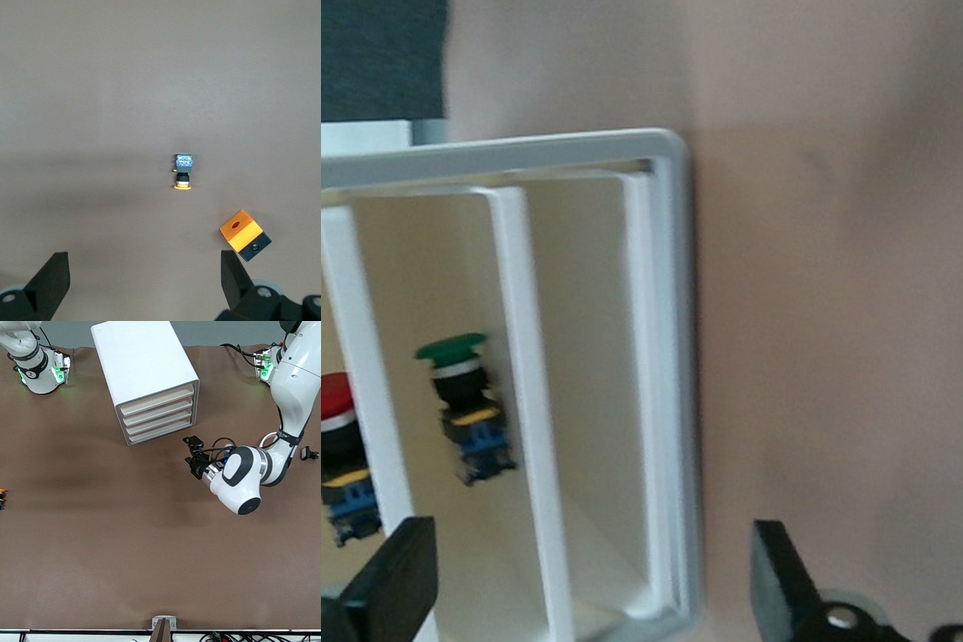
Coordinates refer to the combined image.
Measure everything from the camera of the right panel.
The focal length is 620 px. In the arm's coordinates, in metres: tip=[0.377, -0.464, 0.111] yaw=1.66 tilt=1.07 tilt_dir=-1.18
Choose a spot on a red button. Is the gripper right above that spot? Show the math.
Red button: at (326, 450)
Where the gripper would land: (885, 440)
Error right in the image: about -0.179 m
Error up in the image: about -0.042 m
Image right, in the arm's axes = (cos(yaw), sin(yaw)) = (cos(1.66), sin(1.66)) = (-0.089, 0.996)
Image up, in the arm's axes = (-sin(yaw), cos(yaw)) = (-0.996, -0.089)
Move = error right * image right + error up * image up = -0.179 * (-0.089, 0.996) + (-0.042) * (-0.996, -0.089) = (0.058, -0.175) m
Goal = tip + move = (0.377, -0.464) + (0.058, -0.175) = (0.435, -0.639) m
Length of the move = sqrt(0.058^2 + (-0.175)^2) = 0.184 m
Lined up (within 0.02 m)? 0.184 >= 0.02, so no
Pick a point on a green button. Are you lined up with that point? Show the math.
Green button: at (466, 406)
Where the gripper would land: (885, 440)
Error right in the image: about -0.188 m
Error up in the image: about -0.041 m, ignoring height (the point only appears above the landing spot because of the viewpoint)
Image right, in the arm's axes = (cos(yaw), sin(yaw)) = (cos(1.66), sin(1.66)) = (-0.089, 0.996)
Image up, in the arm's axes = (-sin(yaw), cos(yaw)) = (-0.996, -0.089)
Move = error right * image right + error up * image up = -0.188 * (-0.089, 0.996) + (-0.041) * (-0.996, -0.089) = (0.058, -0.184) m
Goal = tip + move = (0.377, -0.464) + (0.058, -0.184) = (0.435, -0.648) m
Length of the move = sqrt(0.058^2 + (-0.184)^2) = 0.193 m
Lined up (within 0.02 m)? 0.193 >= 0.02, so no
